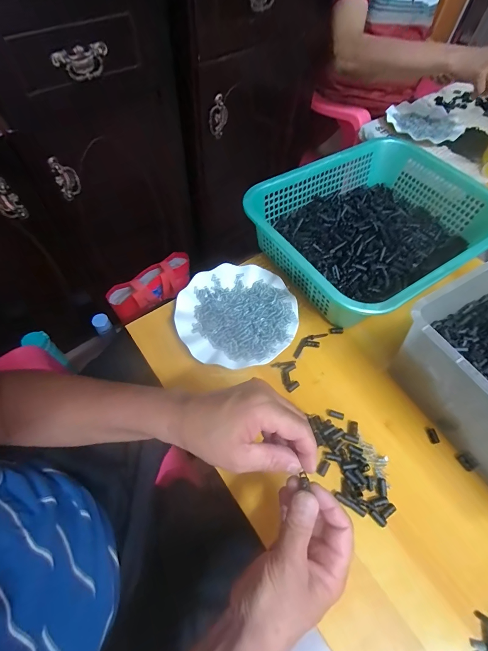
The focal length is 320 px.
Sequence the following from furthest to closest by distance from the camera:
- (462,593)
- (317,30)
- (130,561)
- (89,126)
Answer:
(317,30)
(89,126)
(130,561)
(462,593)

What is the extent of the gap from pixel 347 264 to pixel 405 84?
0.807 m

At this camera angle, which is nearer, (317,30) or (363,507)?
(363,507)

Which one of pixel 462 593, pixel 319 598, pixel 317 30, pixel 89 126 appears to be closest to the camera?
pixel 319 598

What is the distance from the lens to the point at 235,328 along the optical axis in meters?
0.473

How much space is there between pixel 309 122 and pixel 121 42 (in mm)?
566

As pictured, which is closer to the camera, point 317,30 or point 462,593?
point 462,593

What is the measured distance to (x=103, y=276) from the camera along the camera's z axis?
0.912m

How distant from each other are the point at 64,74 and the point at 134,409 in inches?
20.94

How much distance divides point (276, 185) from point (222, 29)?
1.130 feet

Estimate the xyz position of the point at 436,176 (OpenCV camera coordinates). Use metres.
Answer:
(0.368, -0.284, 0.616)

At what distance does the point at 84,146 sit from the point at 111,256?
12.37 inches

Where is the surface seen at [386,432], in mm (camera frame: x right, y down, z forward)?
(188, 140, 432)

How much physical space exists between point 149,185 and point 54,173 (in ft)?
0.710

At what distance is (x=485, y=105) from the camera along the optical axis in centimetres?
88.8

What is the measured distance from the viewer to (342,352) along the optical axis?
1.606 ft

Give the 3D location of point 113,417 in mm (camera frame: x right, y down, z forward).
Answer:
(-124, 87, 306)

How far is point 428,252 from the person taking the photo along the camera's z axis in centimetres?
56.0

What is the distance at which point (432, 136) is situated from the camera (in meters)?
0.781

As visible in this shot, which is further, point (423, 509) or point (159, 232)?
point (159, 232)

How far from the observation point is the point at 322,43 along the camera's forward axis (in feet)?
2.479

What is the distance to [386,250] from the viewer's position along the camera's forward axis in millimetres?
525

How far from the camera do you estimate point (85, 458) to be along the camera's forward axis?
0.457 metres
